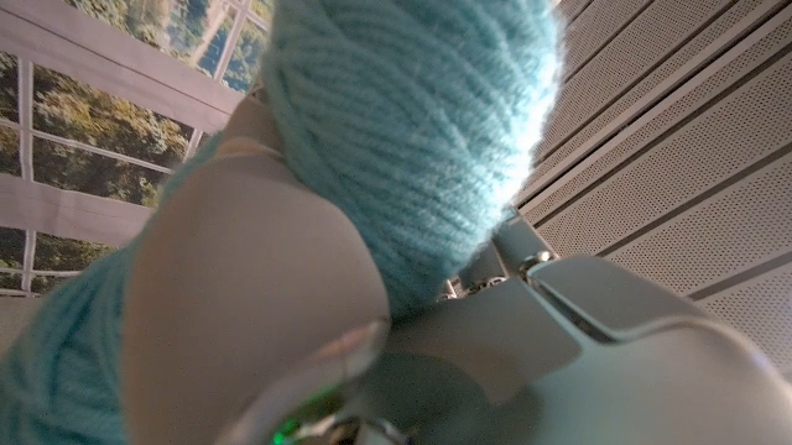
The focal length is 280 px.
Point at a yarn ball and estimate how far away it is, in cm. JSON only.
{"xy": [411, 82], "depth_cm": 6.7}
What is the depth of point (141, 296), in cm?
5.9
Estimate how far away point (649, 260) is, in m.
0.843
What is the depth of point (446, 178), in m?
0.073
